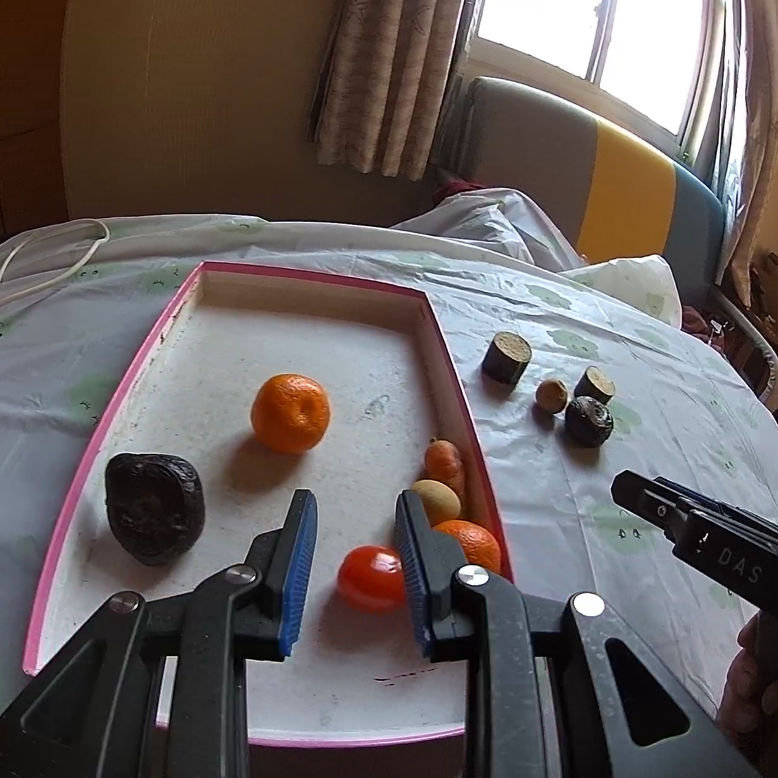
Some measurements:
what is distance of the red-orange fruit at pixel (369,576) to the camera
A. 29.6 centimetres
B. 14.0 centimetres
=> B.
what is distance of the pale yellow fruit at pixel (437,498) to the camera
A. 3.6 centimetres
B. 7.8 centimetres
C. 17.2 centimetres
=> C.
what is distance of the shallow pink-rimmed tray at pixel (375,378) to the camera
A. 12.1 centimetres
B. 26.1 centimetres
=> B.
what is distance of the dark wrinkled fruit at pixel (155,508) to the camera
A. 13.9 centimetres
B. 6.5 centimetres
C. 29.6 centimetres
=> A.
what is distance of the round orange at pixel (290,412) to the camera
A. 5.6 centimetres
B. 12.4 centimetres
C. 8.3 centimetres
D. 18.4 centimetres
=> D.
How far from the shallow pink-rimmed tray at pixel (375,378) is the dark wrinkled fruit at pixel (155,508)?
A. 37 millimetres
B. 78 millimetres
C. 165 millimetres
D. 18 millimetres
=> C.
